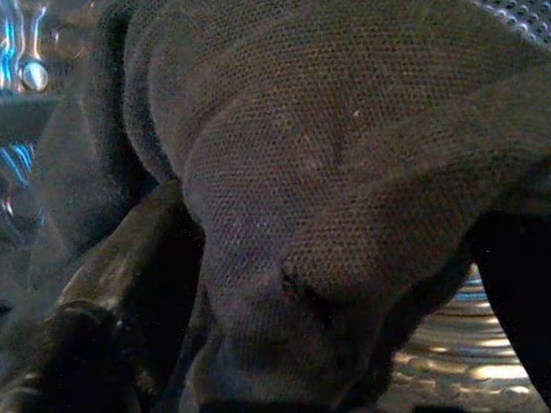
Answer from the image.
| real distance the spot at pixel (397, 289) to the spot at pixel (48, 268) | 106 mm. |
| depth at the spot at pixel (269, 383) | 71 mm. |
| viewer distance to the spot at pixel (137, 330) | 61 mm. |
| the spot at pixel (48, 268) or the spot at pixel (136, 214) farther away | The spot at pixel (48, 268). |
| the spot at pixel (397, 289) camera distance | 64 mm. |
